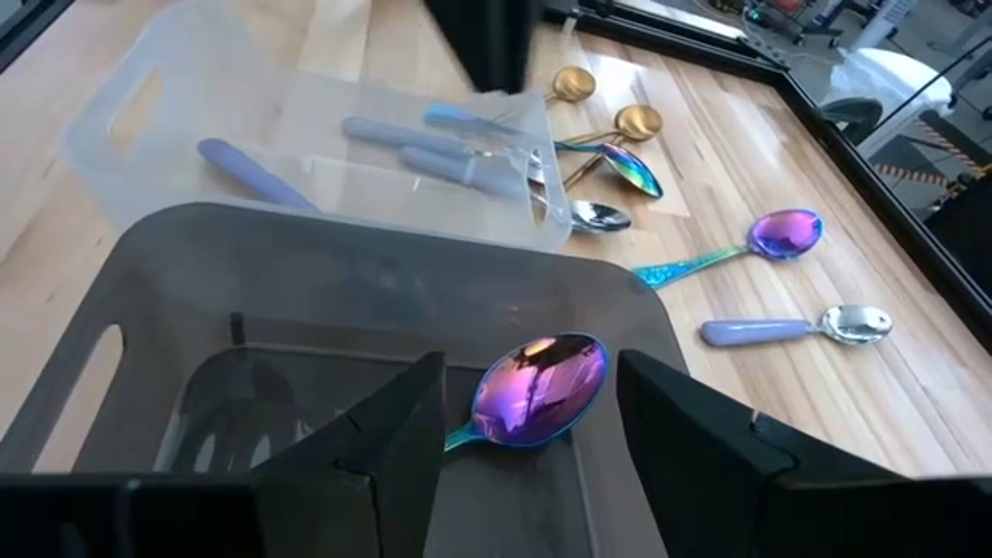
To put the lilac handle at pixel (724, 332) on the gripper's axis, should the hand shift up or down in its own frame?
down
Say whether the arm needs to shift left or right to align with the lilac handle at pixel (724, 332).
right
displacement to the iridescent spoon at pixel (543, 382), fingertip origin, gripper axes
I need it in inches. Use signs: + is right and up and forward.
(0.4, -2.2, 3.3)
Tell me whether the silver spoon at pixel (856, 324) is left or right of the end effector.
right
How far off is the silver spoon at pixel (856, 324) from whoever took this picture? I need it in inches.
14.0
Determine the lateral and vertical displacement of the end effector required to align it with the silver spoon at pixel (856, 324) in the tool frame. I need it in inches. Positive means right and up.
(9.9, -3.9)
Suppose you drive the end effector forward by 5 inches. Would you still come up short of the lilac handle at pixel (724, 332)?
Yes.
